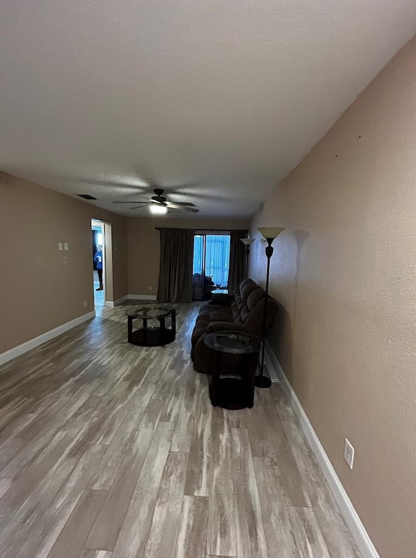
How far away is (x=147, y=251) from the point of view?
749 cm

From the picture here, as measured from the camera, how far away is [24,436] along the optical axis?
6.70 feet

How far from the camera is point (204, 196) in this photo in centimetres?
432

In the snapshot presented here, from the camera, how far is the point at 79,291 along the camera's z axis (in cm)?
512

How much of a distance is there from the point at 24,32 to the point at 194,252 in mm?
6377

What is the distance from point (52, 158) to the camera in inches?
106

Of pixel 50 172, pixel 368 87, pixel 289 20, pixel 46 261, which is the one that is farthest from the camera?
pixel 46 261

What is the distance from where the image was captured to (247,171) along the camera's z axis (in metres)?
3.01

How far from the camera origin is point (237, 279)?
7371 millimetres

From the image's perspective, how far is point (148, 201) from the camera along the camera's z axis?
16.2 ft

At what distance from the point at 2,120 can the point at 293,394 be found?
323cm

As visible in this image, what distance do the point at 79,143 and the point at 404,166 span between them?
234 centimetres

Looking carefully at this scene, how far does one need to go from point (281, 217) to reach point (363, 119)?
1.98 meters

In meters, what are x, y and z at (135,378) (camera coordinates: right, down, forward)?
(-0.82, 1.13, 3.02)

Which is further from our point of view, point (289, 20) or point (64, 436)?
point (64, 436)

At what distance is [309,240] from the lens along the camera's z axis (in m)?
2.31

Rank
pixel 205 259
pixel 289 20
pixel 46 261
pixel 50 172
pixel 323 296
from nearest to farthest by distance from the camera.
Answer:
1. pixel 289 20
2. pixel 323 296
3. pixel 50 172
4. pixel 46 261
5. pixel 205 259

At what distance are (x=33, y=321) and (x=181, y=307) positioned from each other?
3.44 m

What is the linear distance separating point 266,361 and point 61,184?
379 cm

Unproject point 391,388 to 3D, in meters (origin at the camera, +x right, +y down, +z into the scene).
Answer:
(0.79, 0.47, 1.15)

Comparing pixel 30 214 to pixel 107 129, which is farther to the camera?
pixel 30 214

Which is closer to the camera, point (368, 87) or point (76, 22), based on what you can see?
point (76, 22)

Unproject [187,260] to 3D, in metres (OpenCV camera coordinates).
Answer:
(-0.56, -0.51, 7.35)
